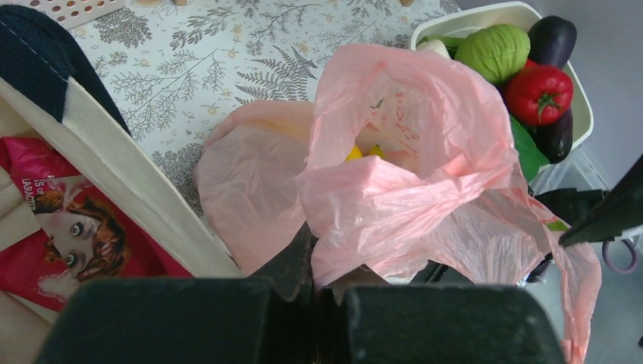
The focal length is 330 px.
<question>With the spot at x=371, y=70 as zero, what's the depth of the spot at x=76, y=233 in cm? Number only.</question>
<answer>15.3</answer>
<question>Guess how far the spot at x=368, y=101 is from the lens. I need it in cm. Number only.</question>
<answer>14.3</answer>
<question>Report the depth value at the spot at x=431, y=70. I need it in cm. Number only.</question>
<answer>12.4</answer>
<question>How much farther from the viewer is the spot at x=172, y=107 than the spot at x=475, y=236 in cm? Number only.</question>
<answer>11.9</answer>
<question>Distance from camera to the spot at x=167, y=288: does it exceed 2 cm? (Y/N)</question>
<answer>Y</answer>
